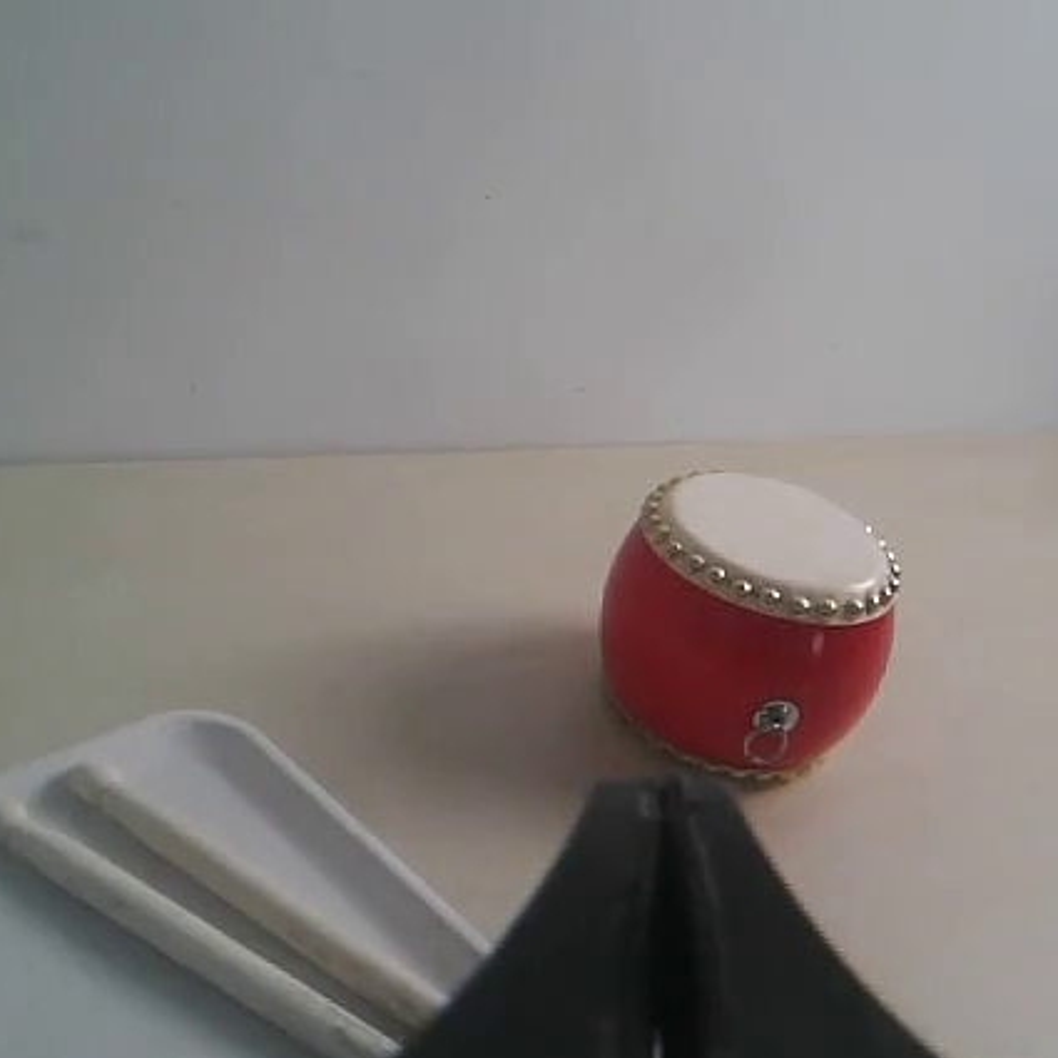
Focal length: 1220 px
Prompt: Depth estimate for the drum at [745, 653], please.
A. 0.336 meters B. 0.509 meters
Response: B. 0.509 meters

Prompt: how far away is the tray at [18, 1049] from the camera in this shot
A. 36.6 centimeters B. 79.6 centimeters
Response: A. 36.6 centimeters

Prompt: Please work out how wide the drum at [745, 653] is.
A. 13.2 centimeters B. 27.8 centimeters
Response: A. 13.2 centimeters

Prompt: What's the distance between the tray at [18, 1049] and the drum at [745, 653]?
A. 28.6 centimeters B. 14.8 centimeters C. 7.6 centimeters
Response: A. 28.6 centimeters

